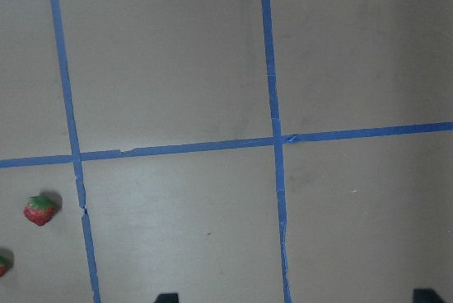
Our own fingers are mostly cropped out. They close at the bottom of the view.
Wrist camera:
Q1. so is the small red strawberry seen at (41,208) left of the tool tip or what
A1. Yep.

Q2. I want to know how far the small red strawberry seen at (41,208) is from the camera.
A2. 44.5 cm.

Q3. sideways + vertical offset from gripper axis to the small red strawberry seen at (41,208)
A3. 27.6 cm to the left and 2.6 cm down.

